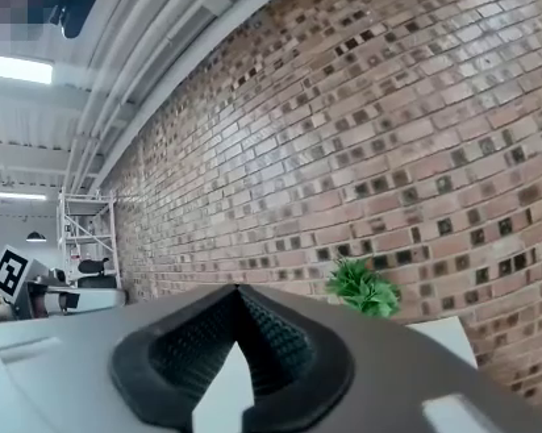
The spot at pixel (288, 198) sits 0.798 m from the camera.
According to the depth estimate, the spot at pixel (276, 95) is 0.791 m from the camera.
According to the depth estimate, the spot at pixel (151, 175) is 1.413 m from the camera.
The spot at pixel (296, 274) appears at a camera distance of 0.797 m.
